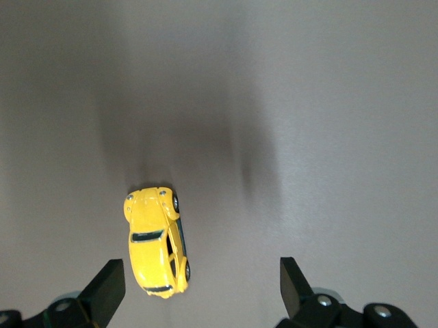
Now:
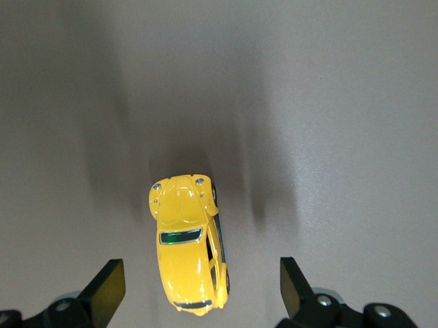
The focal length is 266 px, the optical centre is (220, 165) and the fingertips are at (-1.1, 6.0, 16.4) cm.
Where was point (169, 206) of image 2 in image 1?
[139, 212]
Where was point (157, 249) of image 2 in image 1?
[129, 246]
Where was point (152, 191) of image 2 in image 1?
[126, 201]
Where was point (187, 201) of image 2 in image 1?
[152, 208]
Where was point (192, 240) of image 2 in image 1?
[156, 239]
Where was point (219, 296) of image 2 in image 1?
[179, 283]
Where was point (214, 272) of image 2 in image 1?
[174, 264]
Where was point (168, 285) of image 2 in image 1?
[138, 274]
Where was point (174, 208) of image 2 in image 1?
[143, 214]
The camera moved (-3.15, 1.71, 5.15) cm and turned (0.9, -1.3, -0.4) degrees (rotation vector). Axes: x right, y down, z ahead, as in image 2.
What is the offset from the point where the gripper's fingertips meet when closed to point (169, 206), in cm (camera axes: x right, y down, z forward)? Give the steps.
Match in image 1: (139, 212)
Lens distortion: small
Corrected for the turn = (139, 212) rotated by (-0.9, 1.3, 0.4) degrees = (145, 215)
Shift in x = 145 − 169 = -24 px
Pixels from centre = 145 − 220 = -75 px
Depth = (focal length × move right − pixels from centre × move ahead) ÷ shift = (266 × (-3.15) − (-75) × 5.15) ÷ (-24) = (-837.9 − (-386.25)) ÷ (-24) = -451.65 ÷ (-24) = 18.8 cm
Right of the camera = (x − centre x) × depth ÷ focal length = (169 − 220) × 18.8 ÷ 266 = -3.6 cm
Down from the camera = (y − centre y) × depth ÷ focal length = (206 − 165) × 18.8 ÷ 266 = 2.9 cm
From the fingertips = (right, down, depth) − fingertips = (-3.6, 2.9, 18.8) − (-1.1, 6.0, 16.4) = (-2.5, -3.1, 2.4) cm
Between the fingers? no
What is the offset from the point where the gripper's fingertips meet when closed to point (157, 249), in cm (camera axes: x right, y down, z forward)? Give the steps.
Match in image 1: (129, 246)
Lens distortion: small
Corrected for the turn = (129, 246) rotated by (-0.9, 1.3, 0.4) degrees = (135, 249)
Shift in x = 135 − 157 = -22 px
Pixels from centre = 135 − 220 = -85 px
Depth = (focal length × move right − pixels from centre × move ahead) ÷ shift = (266 × (-3.15) − (-85) × 5.15) ÷ (-22) = (-837.9 − (-437.75)) ÷ (-22) = -400.15 ÷ (-22) = 18.2 cm
Right of the camera = (x − centre x) × depth ÷ focal length = (157 − 220) × 18.2 ÷ 266 = -4.3 cm
Down from the camera = (y − centre y) × depth ÷ focal length = (249 − 165) × 18.2 ÷ 266 = 5.7 cm
From the fingertips = (right, down, depth) − fingertips = (-4.3, 5.7, 18.2) − (-1.1, 6.0, 16.4) = (-3.2, -0.3, 1.8) cm
Between the fingers? no
